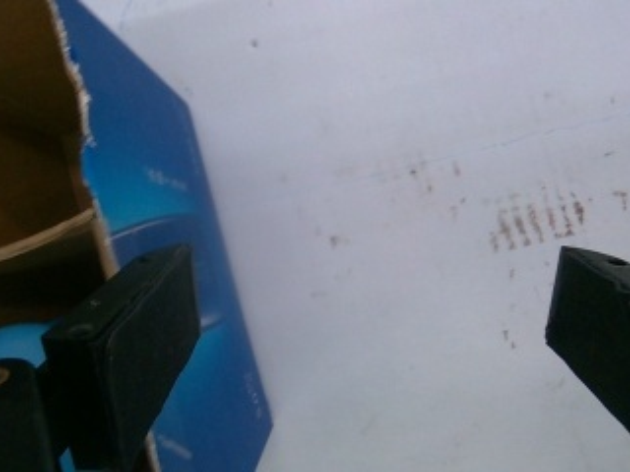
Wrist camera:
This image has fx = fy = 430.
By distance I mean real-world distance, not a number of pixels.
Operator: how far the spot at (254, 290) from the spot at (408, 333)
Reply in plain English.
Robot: Around 11.7 cm, point to point.
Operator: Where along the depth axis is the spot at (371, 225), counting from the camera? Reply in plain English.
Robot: It's about 31.1 cm away.
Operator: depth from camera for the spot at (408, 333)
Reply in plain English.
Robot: Close to 31.1 cm.
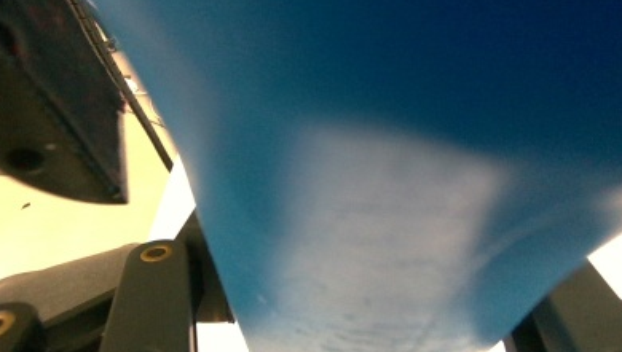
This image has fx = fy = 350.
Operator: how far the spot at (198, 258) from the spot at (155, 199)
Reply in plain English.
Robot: Around 129.8 cm, point to point.
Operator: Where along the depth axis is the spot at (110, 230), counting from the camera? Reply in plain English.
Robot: It's about 116.6 cm away.
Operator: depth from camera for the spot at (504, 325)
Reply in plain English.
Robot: Close to 7.4 cm.
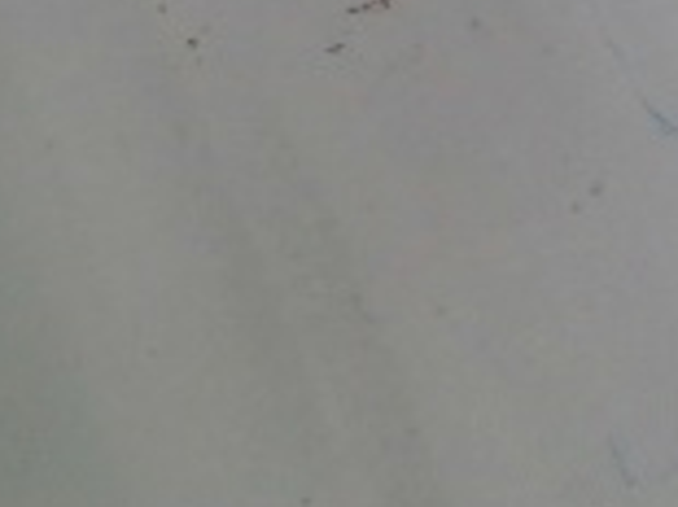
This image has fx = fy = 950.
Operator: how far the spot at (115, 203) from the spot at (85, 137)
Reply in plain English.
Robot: Around 2.1 cm, point to point.
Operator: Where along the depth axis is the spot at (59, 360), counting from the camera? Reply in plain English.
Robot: It's about 26.5 cm away.
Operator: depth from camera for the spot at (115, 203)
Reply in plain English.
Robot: Close to 26.7 cm.
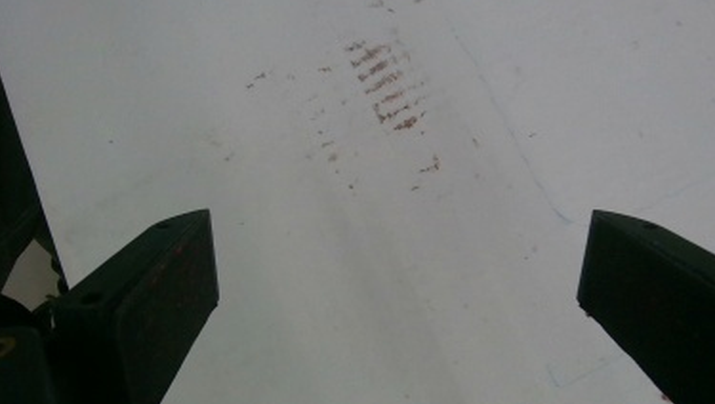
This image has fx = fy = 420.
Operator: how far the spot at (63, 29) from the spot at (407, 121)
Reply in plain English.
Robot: Around 24.9 cm, point to point.
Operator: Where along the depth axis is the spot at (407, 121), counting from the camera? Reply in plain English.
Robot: It's about 27.9 cm away.
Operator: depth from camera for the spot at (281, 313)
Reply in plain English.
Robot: Close to 25.6 cm.
